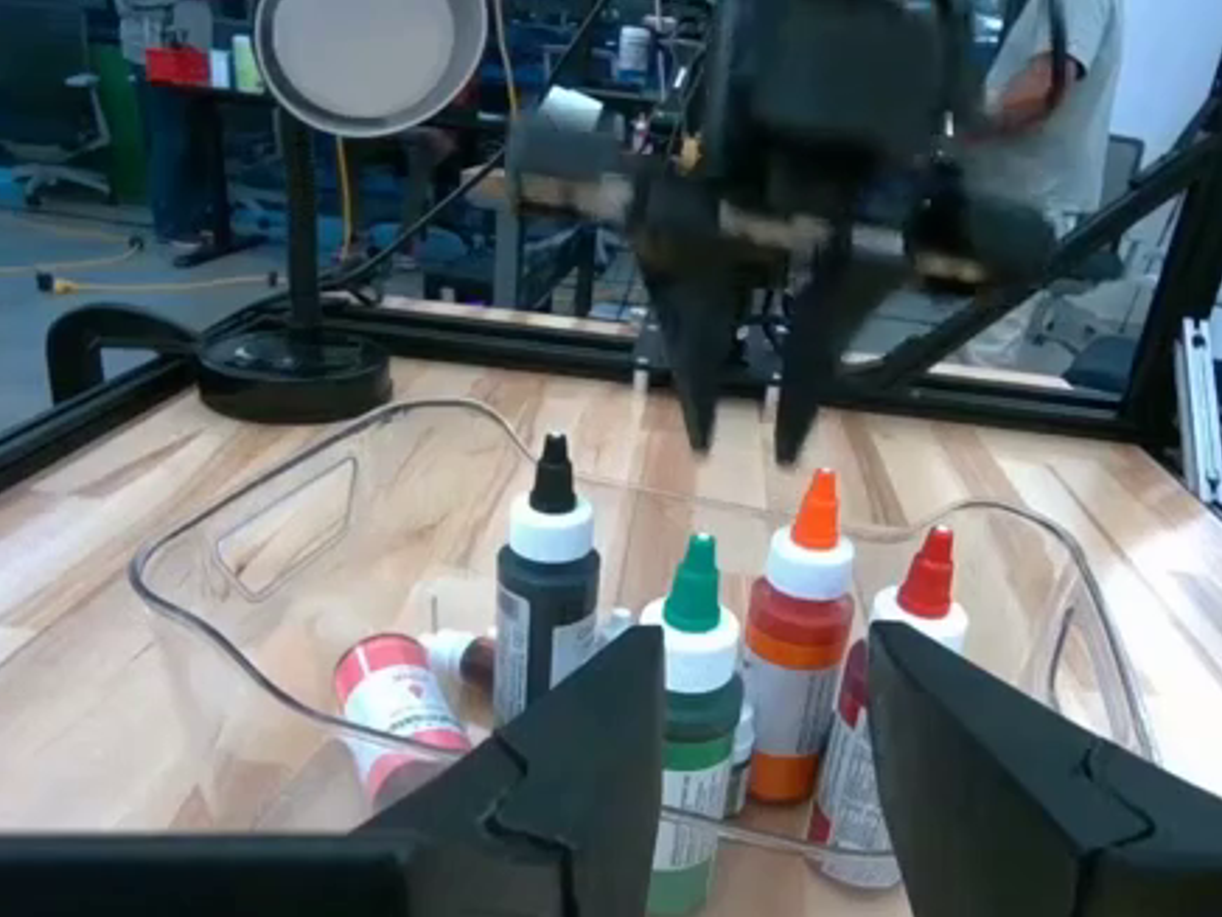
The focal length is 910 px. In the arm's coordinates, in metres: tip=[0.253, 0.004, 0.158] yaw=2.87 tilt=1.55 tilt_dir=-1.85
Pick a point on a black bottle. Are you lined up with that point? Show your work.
Black bottle: at (547, 593)
Where the gripper would land if lowered straight down: below the picture
Offset right in the picture ≈ -0.048 m
Offset up in the picture ≈ 0.172 m
Picture right, in the arm's axes = (cos(yaw), sin(yaw)) = (cos(2.87), sin(2.87)) = (-0.963, 0.268)
Picture up, in the arm's axes = (-sin(yaw), cos(yaw)) = (-0.268, -0.963)
Move = offset right × picture right + offset up × picture up = -0.048 × (-0.963, 0.268) + 0.172 × (-0.268, -0.963) = (0.000, -0.178) m
Goal = tip + move = (0.253, 0.004) + (0.000, -0.178) = (0.253, -0.174) m
Length of the move = √(0.000² + (-0.178)²) = 0.178 m
Lined up (within 0.02 m)? 0.178 ≥ 0.02, so no
